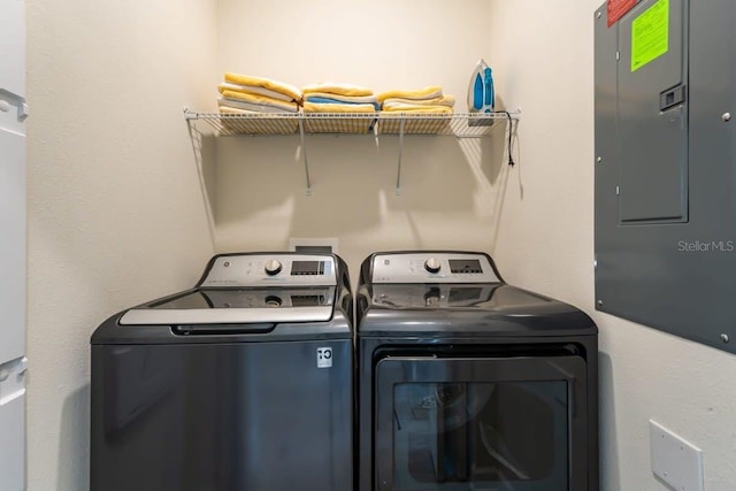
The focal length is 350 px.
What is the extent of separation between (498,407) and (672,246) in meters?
0.51

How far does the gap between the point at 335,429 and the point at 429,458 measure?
26 cm

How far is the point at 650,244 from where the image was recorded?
0.72 m

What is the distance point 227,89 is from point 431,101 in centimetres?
77

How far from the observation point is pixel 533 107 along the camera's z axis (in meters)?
1.24

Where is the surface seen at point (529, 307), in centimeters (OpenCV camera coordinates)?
(41, 16, 90)

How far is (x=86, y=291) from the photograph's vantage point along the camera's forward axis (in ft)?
2.81

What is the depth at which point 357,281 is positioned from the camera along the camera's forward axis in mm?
1632

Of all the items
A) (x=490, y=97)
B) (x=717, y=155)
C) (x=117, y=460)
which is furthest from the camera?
(x=490, y=97)

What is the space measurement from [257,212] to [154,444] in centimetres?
103

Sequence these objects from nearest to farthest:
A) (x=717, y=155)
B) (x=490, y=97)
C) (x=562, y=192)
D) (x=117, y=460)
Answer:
(x=717, y=155) → (x=117, y=460) → (x=562, y=192) → (x=490, y=97)

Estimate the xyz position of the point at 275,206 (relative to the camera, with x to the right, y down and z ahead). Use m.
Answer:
(-0.43, -0.18, 1.63)

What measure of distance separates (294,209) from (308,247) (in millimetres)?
186

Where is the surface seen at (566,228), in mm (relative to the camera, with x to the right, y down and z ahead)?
(575, -50, 1028)

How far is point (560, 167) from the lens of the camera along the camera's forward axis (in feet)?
3.45

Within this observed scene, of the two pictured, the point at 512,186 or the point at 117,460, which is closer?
the point at 117,460

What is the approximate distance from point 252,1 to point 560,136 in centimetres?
150

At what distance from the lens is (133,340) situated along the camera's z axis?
2.59 feet

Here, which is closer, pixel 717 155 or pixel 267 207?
pixel 717 155

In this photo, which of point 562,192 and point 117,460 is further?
point 562,192

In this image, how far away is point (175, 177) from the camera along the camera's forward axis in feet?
4.15

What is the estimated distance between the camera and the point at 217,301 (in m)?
1.03

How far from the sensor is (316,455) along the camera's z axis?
807 mm
